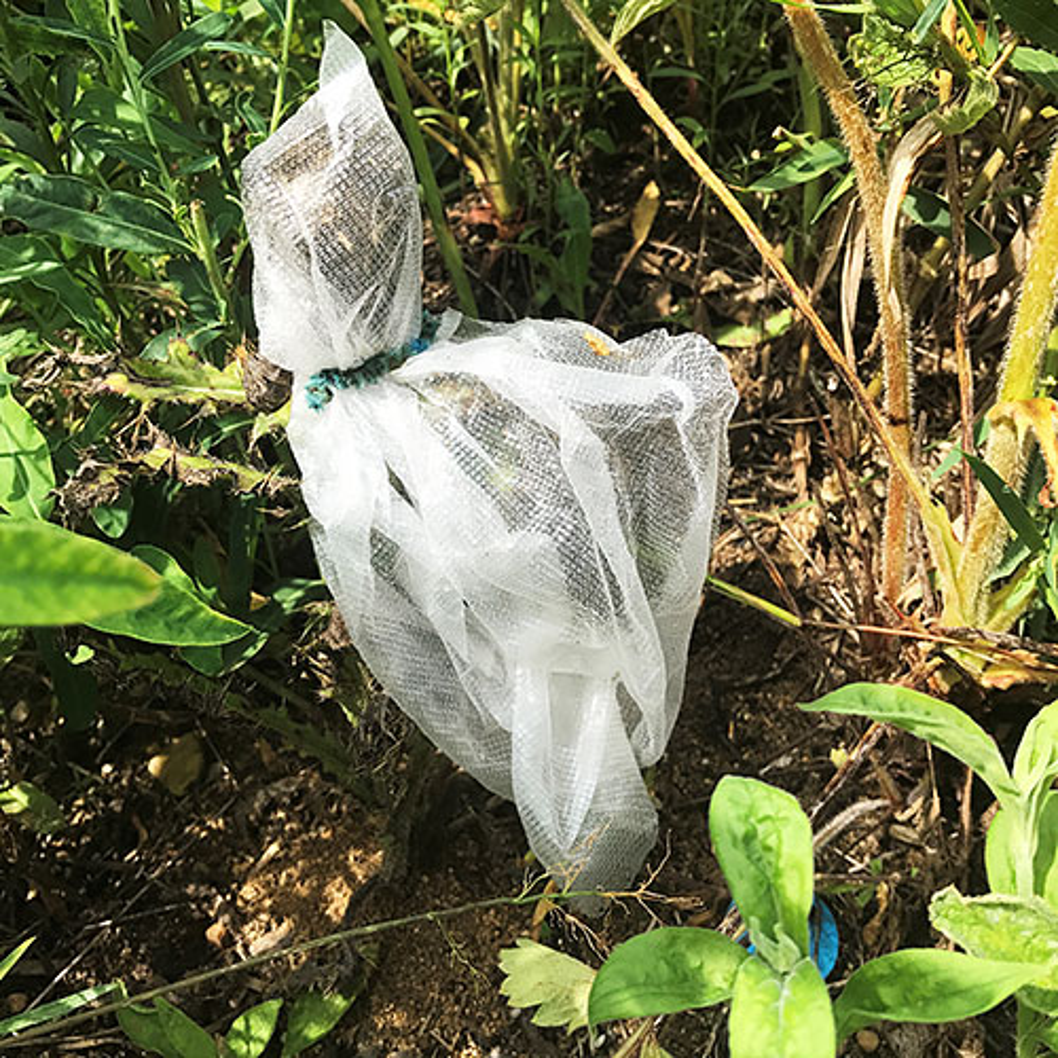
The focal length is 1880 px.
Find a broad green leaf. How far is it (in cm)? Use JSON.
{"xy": [925, 726], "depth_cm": 50.6}
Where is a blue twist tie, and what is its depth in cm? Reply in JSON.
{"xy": [369, 367], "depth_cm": 56.2}
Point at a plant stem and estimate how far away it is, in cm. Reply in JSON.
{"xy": [496, 130], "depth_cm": 74.3}
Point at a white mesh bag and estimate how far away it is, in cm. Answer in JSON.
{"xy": [485, 489], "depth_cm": 55.3}
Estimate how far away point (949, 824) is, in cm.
64.5
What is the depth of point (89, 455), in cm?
56.8
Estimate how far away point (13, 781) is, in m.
0.66
